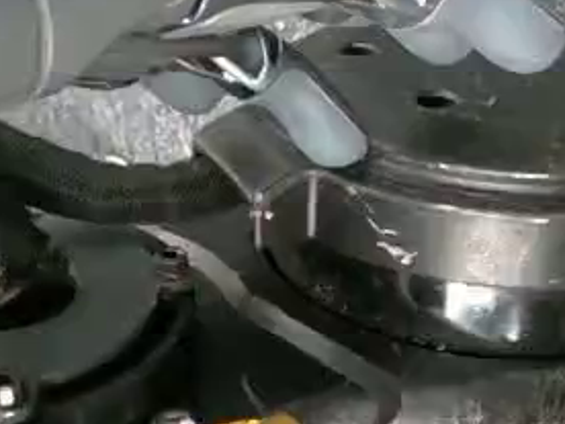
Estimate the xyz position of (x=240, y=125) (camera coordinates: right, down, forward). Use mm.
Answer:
(-8, -17, 181)

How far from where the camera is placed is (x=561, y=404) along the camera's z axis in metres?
0.17

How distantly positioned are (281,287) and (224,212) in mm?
20

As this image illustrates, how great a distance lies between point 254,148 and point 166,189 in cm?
2.1

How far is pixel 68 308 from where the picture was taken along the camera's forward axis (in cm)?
16.3

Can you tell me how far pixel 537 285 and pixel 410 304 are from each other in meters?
0.03

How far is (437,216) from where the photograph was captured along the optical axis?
0.16 m

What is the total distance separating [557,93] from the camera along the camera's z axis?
0.18 metres

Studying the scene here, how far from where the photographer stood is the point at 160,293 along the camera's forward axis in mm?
168

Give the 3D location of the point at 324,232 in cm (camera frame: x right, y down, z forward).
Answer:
(0.8, 0.4, 17.0)

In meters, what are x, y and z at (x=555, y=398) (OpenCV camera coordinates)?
(0.053, 0.036, 0.166)

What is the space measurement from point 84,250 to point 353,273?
0.05 meters

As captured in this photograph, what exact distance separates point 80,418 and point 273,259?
0.208ft

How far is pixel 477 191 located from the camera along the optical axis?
0.16 m

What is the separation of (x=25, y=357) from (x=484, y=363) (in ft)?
0.28

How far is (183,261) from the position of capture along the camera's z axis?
182 mm

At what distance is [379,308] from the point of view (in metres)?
0.18

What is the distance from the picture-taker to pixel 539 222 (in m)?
0.15
